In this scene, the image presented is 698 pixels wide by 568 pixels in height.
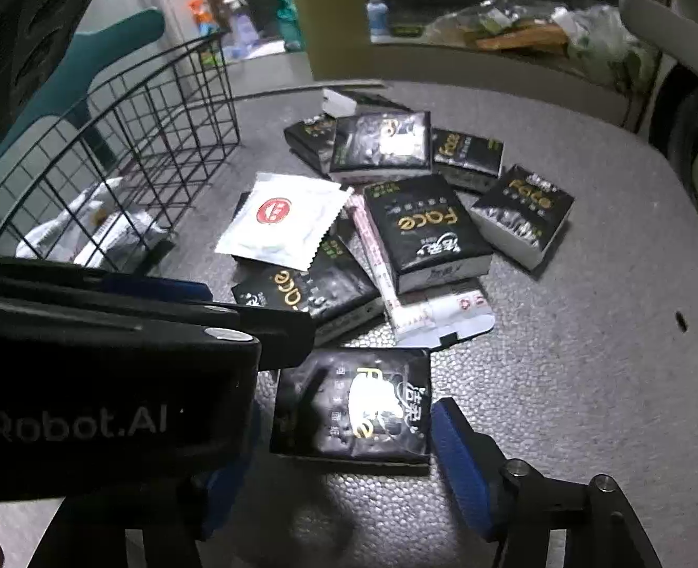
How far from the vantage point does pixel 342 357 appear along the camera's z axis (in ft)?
0.415

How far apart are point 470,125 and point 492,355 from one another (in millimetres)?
210

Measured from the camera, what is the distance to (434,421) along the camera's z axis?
0.355ft

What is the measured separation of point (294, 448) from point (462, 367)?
0.272 feet

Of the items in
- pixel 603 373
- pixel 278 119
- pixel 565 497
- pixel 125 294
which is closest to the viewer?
pixel 565 497

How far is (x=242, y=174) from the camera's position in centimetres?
25.0

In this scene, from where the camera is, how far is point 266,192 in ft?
0.607

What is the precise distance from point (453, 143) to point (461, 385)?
158 millimetres

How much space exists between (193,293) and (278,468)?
0.087 metres

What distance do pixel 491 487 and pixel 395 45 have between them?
910 millimetres

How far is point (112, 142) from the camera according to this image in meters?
0.683

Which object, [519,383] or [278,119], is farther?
[278,119]

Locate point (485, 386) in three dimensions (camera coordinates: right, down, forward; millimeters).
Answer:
(63, 45, 133)

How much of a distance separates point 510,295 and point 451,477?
0.341 ft

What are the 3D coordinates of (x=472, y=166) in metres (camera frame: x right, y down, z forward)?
(0.078, -0.076, 0.187)

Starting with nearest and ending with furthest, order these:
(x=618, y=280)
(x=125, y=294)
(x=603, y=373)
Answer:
(x=125, y=294) → (x=603, y=373) → (x=618, y=280)

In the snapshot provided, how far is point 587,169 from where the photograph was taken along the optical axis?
0.208 meters

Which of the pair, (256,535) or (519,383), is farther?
(519,383)

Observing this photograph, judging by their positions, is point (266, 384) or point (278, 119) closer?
point (266, 384)

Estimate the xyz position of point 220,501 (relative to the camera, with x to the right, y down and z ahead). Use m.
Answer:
(-0.034, 0.056, 0.066)

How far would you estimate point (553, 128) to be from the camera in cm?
24.4

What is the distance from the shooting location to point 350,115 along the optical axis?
0.219 metres

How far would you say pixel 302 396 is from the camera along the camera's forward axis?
12.0 centimetres
